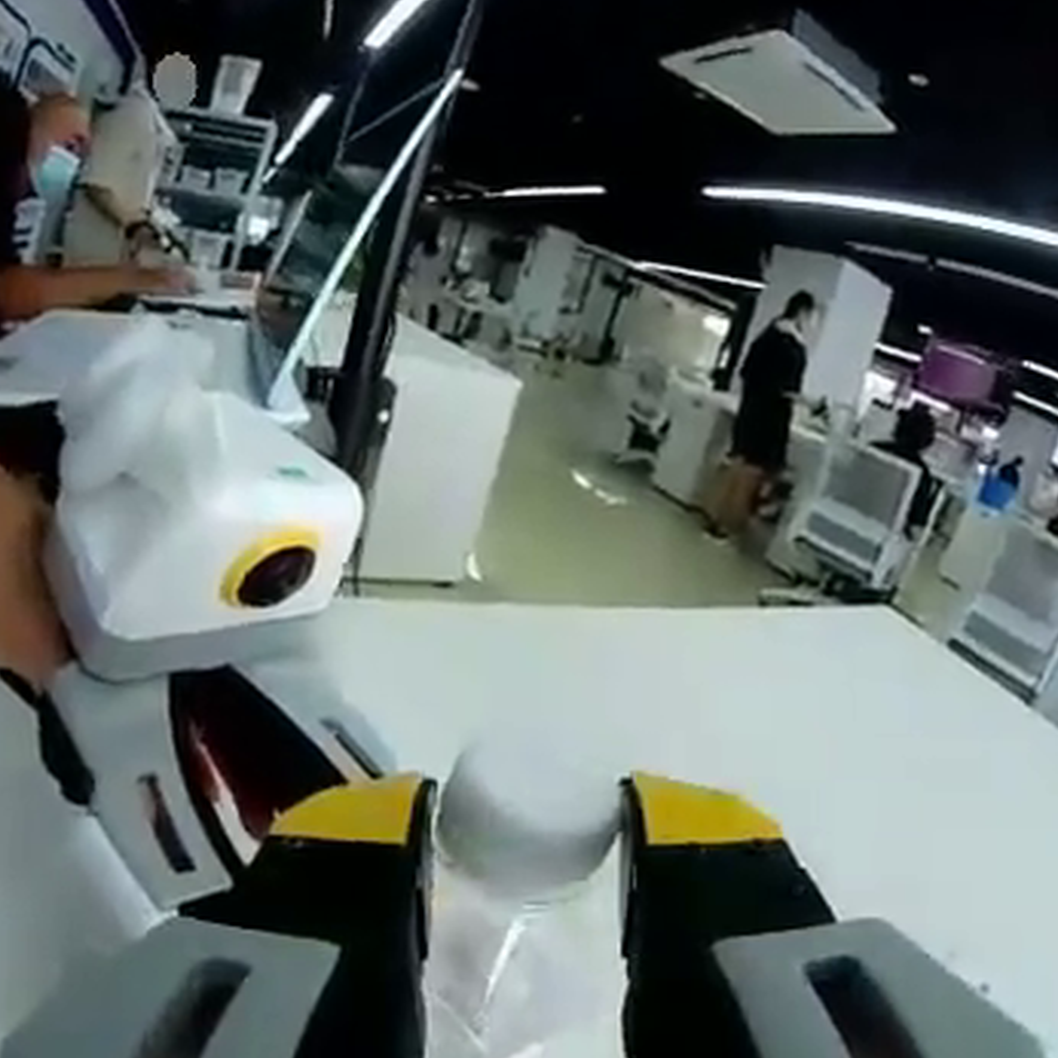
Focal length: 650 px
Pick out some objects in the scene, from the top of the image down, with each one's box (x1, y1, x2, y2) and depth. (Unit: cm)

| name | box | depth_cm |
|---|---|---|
| ceiling air conditioner | [660, 12, 896, 135] | 239.0 |
| computer monitor | [248, 70, 462, 407] | 43.2 |
| white cabinet | [321, 309, 523, 584] | 198.8 |
| white office chair | [612, 358, 673, 465] | 476.2 |
| white cabinet | [651, 382, 734, 505] | 405.4 |
| white office chair | [761, 437, 923, 605] | 258.3 |

